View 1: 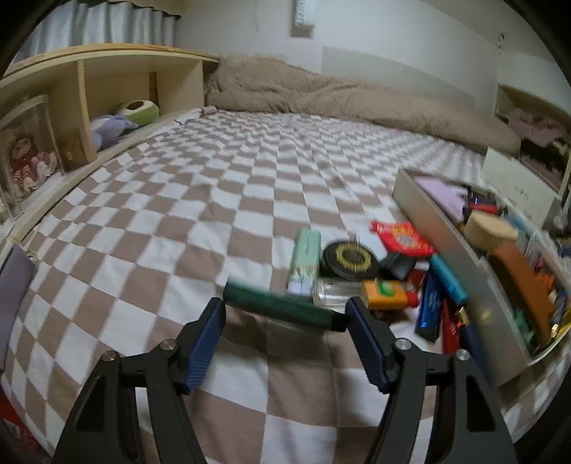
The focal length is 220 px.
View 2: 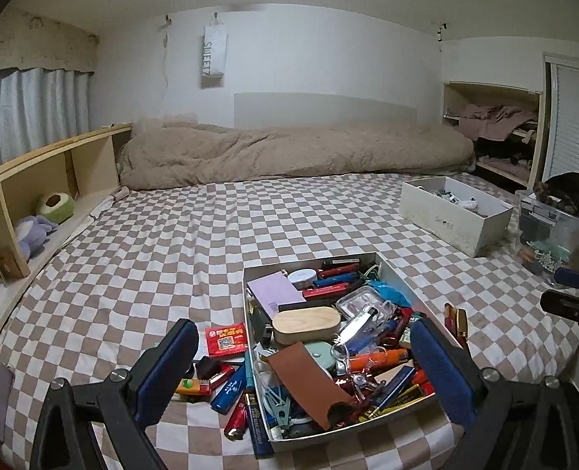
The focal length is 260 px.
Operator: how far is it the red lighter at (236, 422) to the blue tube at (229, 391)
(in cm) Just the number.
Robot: 4.6
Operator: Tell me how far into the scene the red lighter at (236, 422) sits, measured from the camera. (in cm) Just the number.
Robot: 23.2
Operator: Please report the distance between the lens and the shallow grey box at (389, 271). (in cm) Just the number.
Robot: 45.2
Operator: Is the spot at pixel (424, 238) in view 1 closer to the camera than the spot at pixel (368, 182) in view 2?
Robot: Yes
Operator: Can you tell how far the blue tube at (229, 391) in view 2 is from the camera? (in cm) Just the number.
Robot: 27.1
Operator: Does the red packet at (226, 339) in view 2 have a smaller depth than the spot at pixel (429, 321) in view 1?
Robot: No
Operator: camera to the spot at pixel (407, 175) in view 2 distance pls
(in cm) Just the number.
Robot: 118.8
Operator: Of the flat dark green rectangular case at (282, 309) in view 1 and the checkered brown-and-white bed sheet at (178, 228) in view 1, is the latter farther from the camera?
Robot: Yes
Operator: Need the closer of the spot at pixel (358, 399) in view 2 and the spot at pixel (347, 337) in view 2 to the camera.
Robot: spot at pixel (358, 399) in view 2
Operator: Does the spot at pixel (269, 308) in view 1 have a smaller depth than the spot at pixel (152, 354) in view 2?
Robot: No
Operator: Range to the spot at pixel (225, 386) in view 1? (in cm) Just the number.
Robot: 9.9
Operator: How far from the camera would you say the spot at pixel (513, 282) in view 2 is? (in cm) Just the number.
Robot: 43.1
